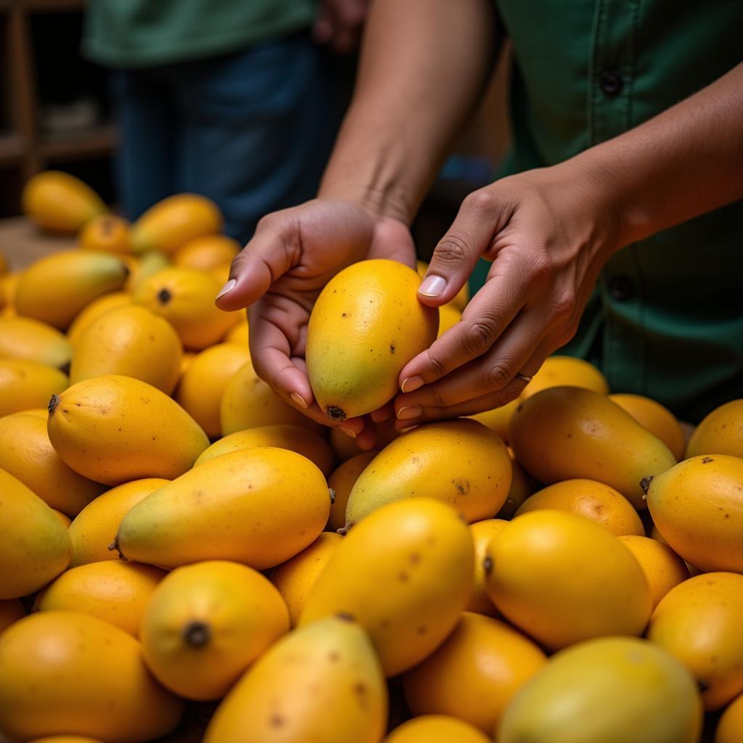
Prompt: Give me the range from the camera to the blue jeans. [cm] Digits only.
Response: 170.9

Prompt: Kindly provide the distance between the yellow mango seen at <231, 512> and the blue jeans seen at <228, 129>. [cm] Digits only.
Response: 106.7

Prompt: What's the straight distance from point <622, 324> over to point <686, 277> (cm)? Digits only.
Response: 7.2

